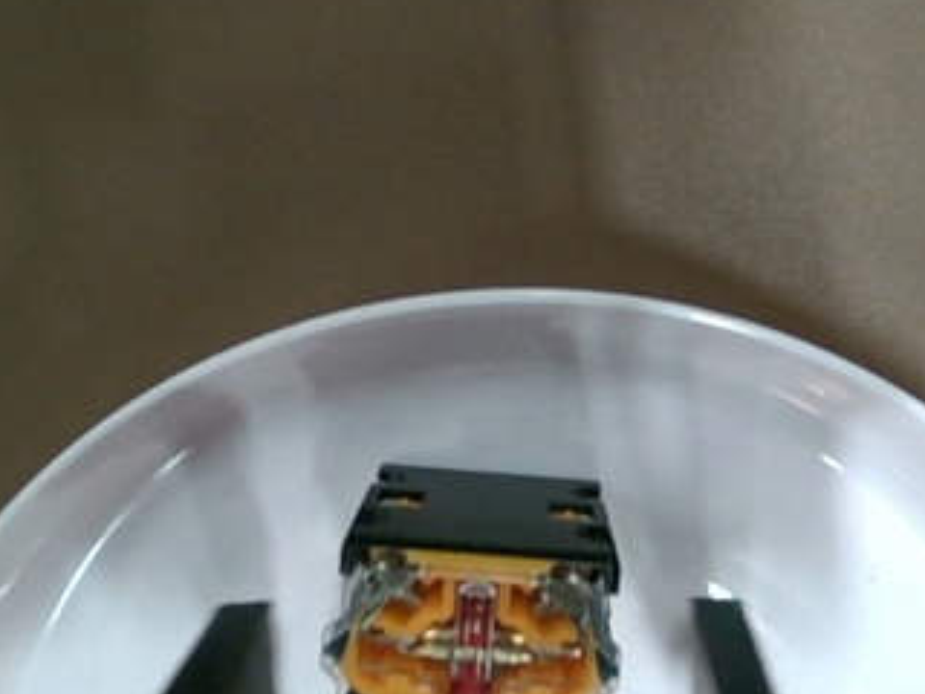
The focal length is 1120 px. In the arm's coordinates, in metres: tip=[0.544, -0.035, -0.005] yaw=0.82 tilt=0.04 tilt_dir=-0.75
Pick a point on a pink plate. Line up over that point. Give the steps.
Pink plate: at (923, 617)
Going straight down, the gripper lands at: (479, 649)
Gap right in the image ≈ 0.064 m
Gap up in the image ≈ 0.006 m
Image right, in the arm's axes = (cos(yaw), sin(yaw)) = (cos(0.82), sin(0.82)) = (0.682, 0.731)
Image up, in the arm's axes = (-sin(yaw), cos(yaw)) = (-0.731, 0.682)
Move = gap right * image right + gap up * image up = 0.064 * (0.682, 0.731) + 0.006 * (-0.731, 0.682) = (0.039, 0.051) m
New position = tip + move = (0.544, -0.035) + (0.039, 0.051) = (0.583, 0.016) m
Length of the move = sqrt(0.039^2 + 0.051^2) = 0.064 m
Lined up before the move (within 0.02 m)? 0.064 >= 0.02, so no
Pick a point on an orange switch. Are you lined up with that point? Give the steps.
Orange switch: at (475, 654)
Going straight down, the gripper lands at: (479, 649)
Gap right in the image ≈ 0.001 m
Gap up in the image ≈ 0.013 m
Image right, in the arm's axes = (cos(yaw), sin(yaw)) = (cos(0.82), sin(0.82)) = (0.682, 0.731)
Image up, in the arm's axes = (-sin(yaw), cos(yaw)) = (-0.731, 0.682)
Move = gap right * image right + gap up * image up = 0.001 * (0.682, 0.731) + 0.013 * (-0.731, 0.682) = (-0.009, 0.010) m
New position = tip + move = (0.544, -0.035) + (-0.009, 0.010) = (0.535, -0.025) m
Length of the move = sqrt((-0.009)^2 + 0.010^2) = 0.013 m
Lined up (within 0.02 m)? 0.013 < 0.02, so yes
